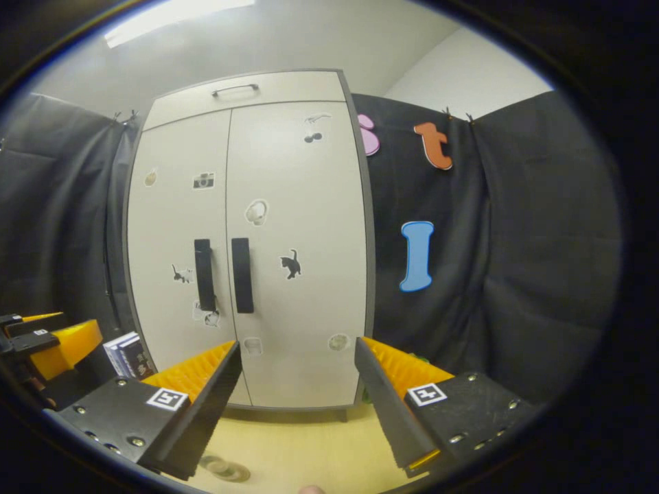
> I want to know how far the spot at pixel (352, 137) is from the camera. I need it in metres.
0.387 m
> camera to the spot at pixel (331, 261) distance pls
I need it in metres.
0.385 m
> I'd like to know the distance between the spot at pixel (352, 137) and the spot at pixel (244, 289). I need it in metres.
0.382 m
